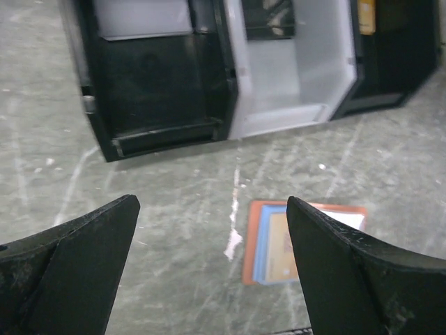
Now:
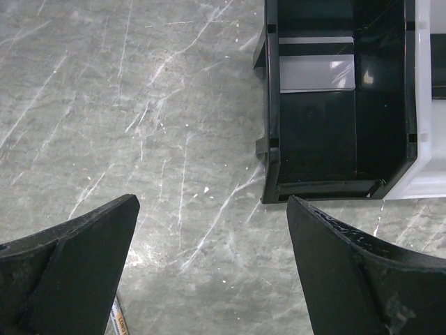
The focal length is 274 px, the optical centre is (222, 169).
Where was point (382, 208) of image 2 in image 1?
[239, 148]
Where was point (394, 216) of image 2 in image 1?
[251, 154]
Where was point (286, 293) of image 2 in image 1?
[162, 249]
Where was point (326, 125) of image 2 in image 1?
[171, 74]
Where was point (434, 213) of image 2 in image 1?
[284, 145]
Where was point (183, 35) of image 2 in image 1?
out of view
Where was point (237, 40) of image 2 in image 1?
out of view
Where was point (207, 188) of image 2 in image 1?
[50, 160]
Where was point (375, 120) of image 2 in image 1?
[211, 62]
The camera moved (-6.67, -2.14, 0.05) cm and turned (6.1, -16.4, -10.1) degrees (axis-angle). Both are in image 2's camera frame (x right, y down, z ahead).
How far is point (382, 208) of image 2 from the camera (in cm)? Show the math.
Match in image 1: (239, 148)
Lens distortion: small
With the camera's turn undone = (239, 148) rotated by (-6.1, 16.4, 10.1) degrees = (322, 188)
Disparity in x = 322 - 382 = -60 px
Pixels from centre = 322 - 222 = 100 px
Depth = (focal length * move right - pixels from centre * move ahead) / disparity = (274 * (-6.67) - 100 * 0.05) / (-60) = (-1827.58 - 5) / (-60) = -1832.58 / (-60) = 30.5 cm
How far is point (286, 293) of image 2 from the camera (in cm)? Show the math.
Match in image 1: (162, 249)
Lens distortion: small
With the camera's turn undone = (162, 249) rotated by (-6.1, 16.4, 10.1) degrees = (225, 274)
Disparity in x = 225 - 286 = -61 px
Pixels from centre = 225 - 222 = 3 px
Depth = (focal length * move right - pixels from centre * move ahead) / disparity = (274 * (-6.67) - 3 * 0.05) / (-61) = (-1827.58 - 0.15) / (-61) = -1827.73 / (-61) = 30.0 cm
